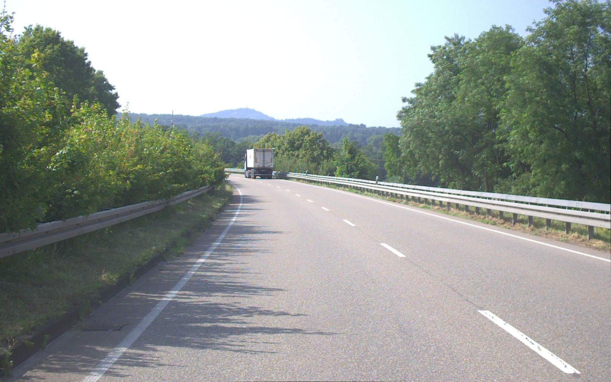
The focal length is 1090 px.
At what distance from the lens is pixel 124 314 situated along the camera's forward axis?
1198 cm

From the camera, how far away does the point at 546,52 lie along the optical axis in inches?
2772

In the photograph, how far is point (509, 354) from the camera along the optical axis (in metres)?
9.50

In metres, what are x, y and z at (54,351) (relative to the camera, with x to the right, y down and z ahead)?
(-2.18, 1.43, 9.55)

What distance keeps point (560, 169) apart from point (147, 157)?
52229 mm

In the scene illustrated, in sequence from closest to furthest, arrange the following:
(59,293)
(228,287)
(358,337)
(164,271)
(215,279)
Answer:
(358,337)
(59,293)
(228,287)
(215,279)
(164,271)

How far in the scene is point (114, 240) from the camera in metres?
18.8

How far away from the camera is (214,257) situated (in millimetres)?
19773

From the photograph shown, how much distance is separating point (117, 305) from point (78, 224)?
274cm

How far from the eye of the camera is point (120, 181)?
59.2 feet

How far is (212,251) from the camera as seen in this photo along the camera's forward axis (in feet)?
70.6

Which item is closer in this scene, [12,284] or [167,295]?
[12,284]

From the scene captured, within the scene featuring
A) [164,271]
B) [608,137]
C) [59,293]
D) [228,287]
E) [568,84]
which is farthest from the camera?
[608,137]

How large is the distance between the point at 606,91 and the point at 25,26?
7172cm

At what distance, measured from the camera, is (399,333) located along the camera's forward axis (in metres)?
10.7

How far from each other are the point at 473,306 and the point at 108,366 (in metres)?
5.57

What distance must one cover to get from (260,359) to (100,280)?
15.4ft

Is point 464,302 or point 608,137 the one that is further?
point 608,137

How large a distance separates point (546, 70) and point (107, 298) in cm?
6170

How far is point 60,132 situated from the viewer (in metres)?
15.4

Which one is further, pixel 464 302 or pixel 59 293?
pixel 464 302

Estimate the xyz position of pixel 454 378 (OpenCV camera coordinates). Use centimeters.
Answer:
(116, 146, 840)

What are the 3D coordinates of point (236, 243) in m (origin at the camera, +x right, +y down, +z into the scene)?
(-1.47, 1.22, 24.04)
